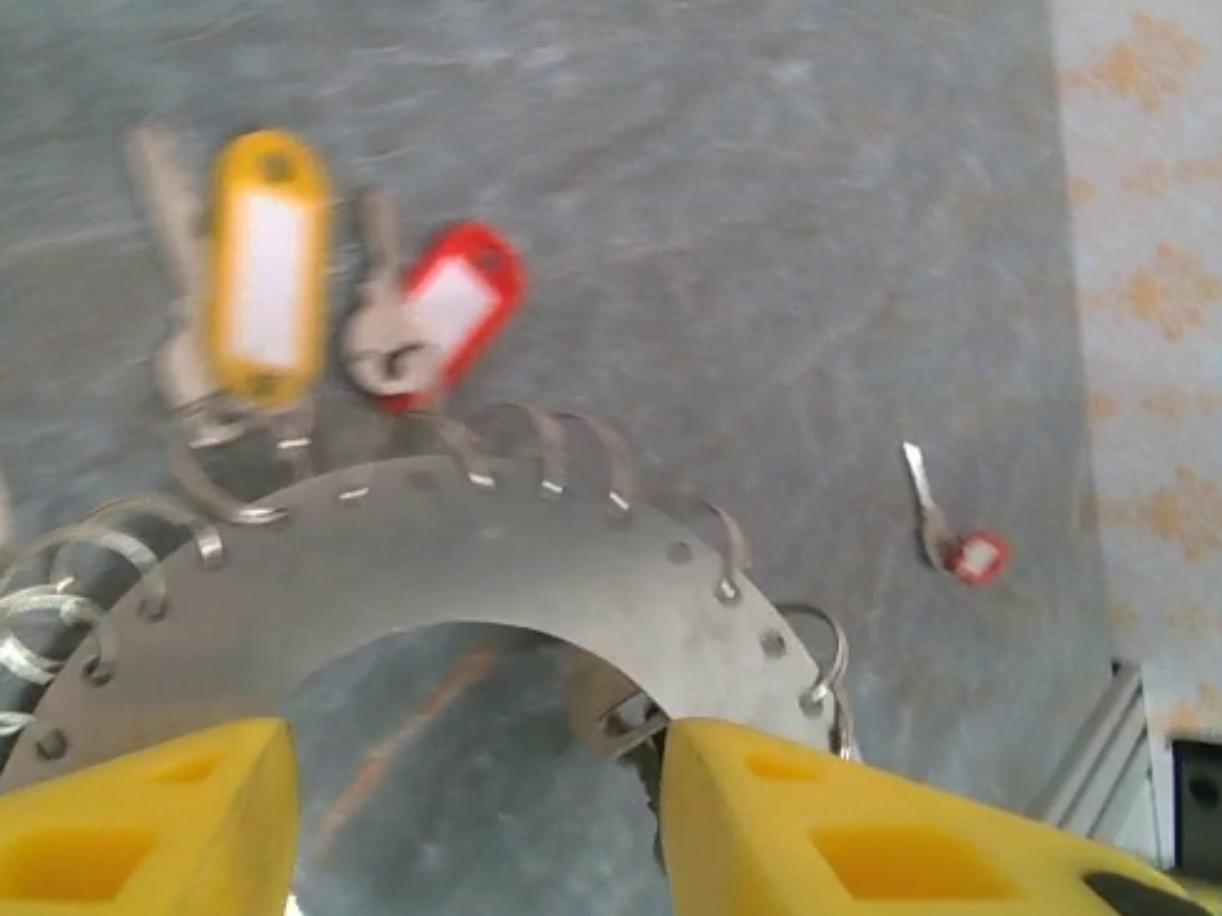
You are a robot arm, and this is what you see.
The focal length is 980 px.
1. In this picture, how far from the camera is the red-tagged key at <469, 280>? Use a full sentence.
The red-tagged key at <469, 280> lies at roughly 20.4 centimeters from the camera.
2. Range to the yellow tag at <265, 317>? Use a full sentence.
The yellow tag at <265, 317> sits 16.8 centimeters from the camera.
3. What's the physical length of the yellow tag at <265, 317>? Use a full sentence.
Along its longest axis, the yellow tag at <265, 317> measures 4.8 centimeters.
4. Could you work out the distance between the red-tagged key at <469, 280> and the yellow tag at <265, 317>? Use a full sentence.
The distance from the red-tagged key at <469, 280> to the yellow tag at <265, 317> is 5.1 centimeters.
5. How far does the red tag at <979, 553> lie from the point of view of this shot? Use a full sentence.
The camera is separated from the red tag at <979, 553> by 40.6 centimeters.
